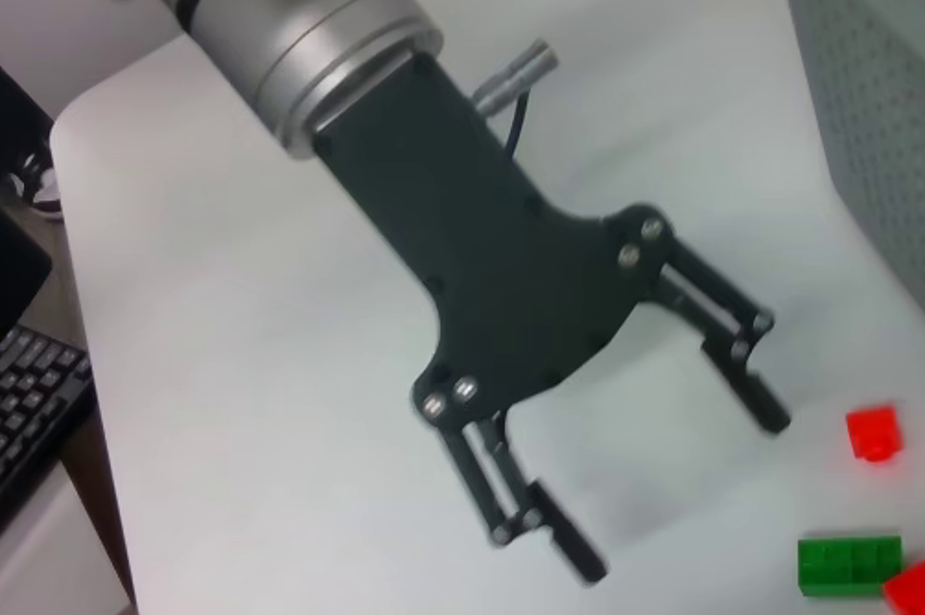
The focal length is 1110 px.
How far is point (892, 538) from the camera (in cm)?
34.4
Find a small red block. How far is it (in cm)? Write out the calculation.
Pixel: (874, 433)
Edges: (869, 408), (881, 464)
Span in the image = sqrt((881 - 869)**2 + (464 - 408)**2) = 57 px
Physical span ~ 1.9 cm
Depth = focal length * physical span / span in the image = 1110 * 1.9 / 57 = 37.0 cm
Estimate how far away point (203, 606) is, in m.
0.425
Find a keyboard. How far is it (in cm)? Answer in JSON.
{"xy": [30, 407], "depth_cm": 78.1}
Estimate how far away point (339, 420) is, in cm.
45.4
